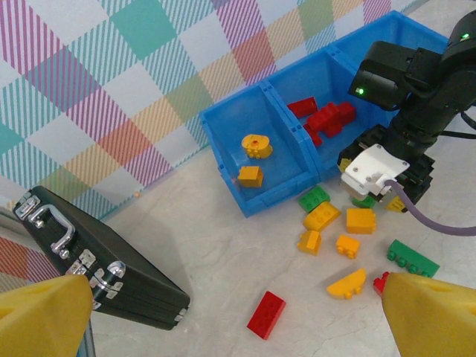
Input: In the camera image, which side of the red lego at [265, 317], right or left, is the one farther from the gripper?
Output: right
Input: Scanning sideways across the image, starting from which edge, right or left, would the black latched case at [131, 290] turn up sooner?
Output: left
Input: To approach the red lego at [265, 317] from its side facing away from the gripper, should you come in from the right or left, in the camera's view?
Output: right
